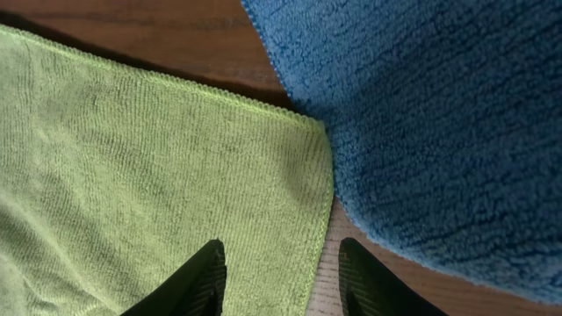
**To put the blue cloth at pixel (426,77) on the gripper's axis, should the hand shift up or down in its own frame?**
up

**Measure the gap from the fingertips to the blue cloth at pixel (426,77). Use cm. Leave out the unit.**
7.8

